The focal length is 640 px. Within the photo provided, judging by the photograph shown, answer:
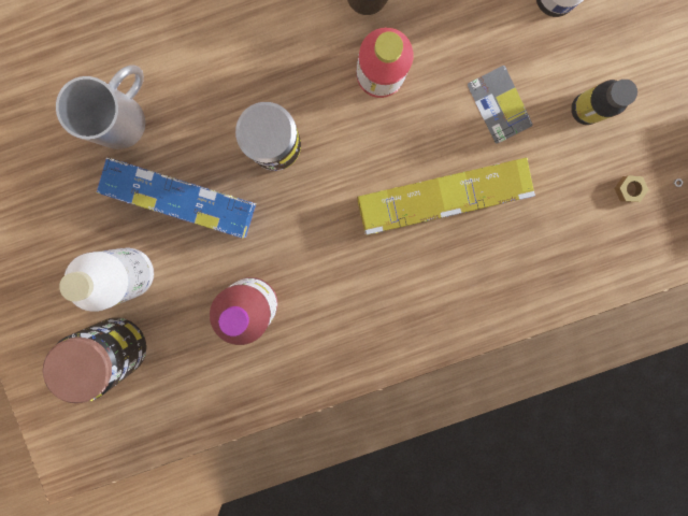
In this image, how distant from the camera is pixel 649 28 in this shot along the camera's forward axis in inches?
32.26

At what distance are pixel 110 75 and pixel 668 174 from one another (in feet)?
2.38

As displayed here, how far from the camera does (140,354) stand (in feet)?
2.62

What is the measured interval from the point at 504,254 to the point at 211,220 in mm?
377

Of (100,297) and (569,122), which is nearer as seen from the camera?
(100,297)

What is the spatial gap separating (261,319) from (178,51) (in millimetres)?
364

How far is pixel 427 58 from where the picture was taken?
2.679ft

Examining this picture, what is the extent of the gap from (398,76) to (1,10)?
1.668 ft

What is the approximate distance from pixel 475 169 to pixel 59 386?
54.1cm

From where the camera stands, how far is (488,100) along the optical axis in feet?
2.69

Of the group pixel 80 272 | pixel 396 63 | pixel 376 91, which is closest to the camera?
pixel 80 272

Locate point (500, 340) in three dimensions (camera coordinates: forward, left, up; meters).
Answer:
(0.840, -0.205, -0.108)

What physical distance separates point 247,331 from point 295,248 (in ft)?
0.52

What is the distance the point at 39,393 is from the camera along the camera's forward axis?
0.83 meters

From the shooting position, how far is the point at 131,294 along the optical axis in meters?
0.76

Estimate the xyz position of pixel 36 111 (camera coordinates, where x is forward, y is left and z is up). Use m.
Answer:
(0.812, 0.390, 0.186)

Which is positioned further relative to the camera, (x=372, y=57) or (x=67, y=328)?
(x=67, y=328)

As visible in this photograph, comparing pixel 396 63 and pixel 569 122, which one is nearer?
pixel 396 63

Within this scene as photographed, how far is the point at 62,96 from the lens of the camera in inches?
28.14

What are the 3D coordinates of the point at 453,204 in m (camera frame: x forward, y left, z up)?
(0.793, -0.135, 0.066)

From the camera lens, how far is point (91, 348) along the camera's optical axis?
69.1cm

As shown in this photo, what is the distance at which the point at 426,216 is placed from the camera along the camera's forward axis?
793mm

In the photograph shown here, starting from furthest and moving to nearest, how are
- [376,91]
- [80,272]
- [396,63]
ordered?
[376,91]
[396,63]
[80,272]
